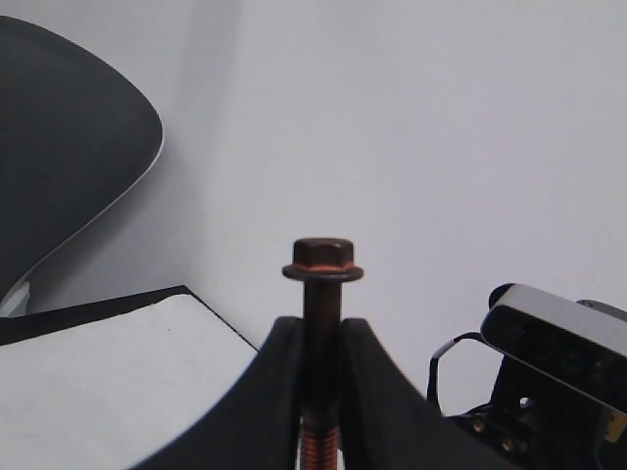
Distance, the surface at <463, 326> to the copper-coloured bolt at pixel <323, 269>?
64.5 centimeters.
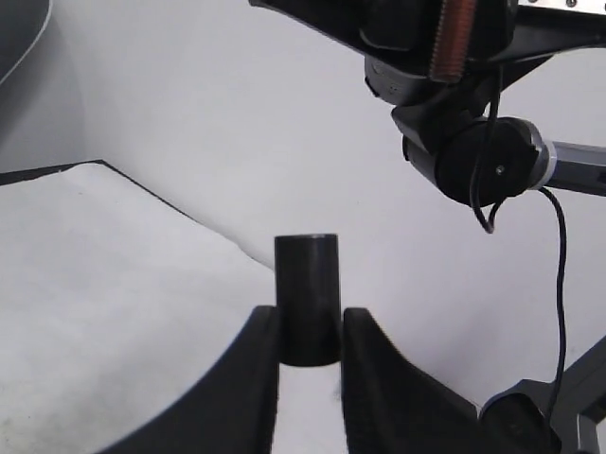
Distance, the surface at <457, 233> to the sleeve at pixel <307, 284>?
63.6 centimeters.
